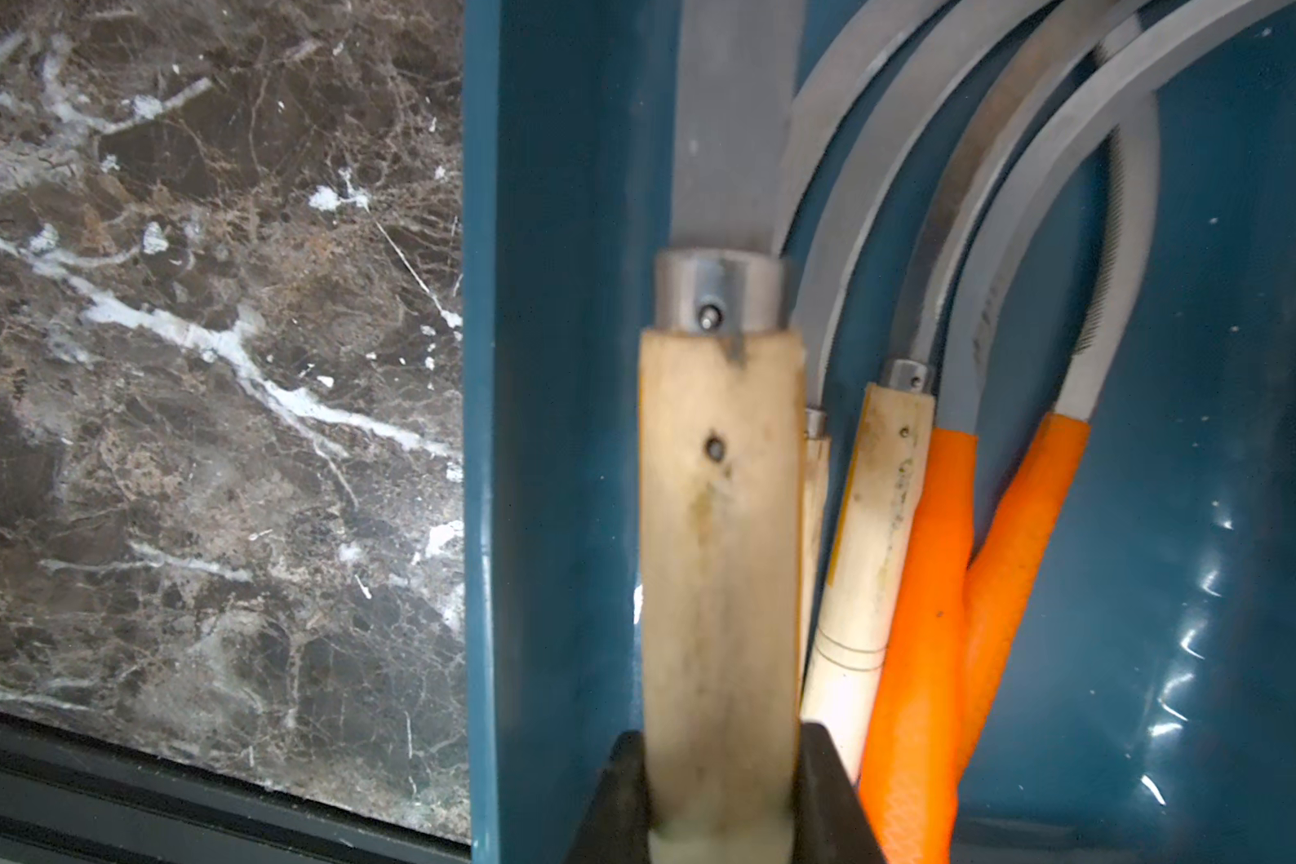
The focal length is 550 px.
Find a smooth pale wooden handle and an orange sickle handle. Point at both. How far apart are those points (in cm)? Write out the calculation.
Smooth pale wooden handle: pixel (897, 412), depth ≈ 16.5 cm
Orange sickle handle: pixel (1000, 578), depth ≈ 17.9 cm
Gap across the image ≈ 6.3 cm
Depth gap = 17.9 - 16.5 = 1.4 cm
Total distance = √(gap across the image² + depth gap²) = √(6.3² + 1.4²) = 6.5 cm
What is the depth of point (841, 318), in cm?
17.7
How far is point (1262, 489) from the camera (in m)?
0.18
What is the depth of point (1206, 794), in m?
0.19
